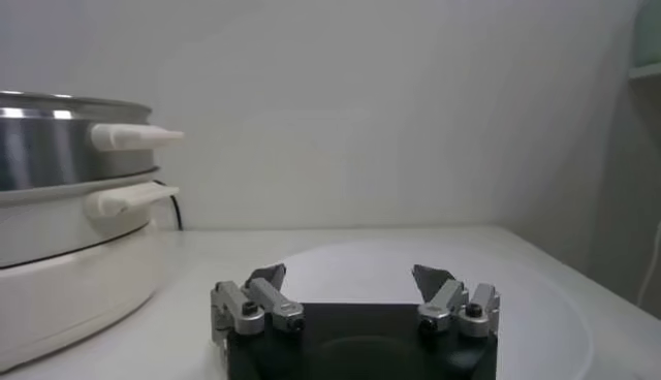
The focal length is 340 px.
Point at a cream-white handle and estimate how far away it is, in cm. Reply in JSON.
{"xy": [114, 136], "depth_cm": 29.4}
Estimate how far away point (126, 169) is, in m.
0.33
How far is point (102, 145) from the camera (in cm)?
29.6
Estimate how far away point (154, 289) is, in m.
0.39
